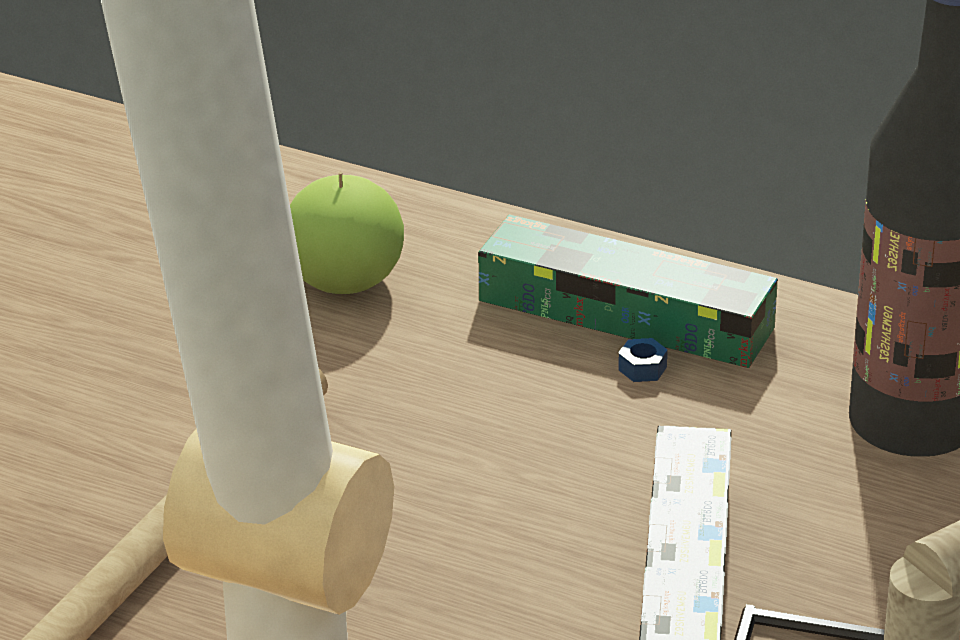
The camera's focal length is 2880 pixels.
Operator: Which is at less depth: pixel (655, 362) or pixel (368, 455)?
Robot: Should be pixel (368, 455).
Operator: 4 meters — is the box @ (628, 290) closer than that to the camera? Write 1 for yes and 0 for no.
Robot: 1
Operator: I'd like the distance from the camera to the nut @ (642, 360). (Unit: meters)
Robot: The depth is 1.73 meters.
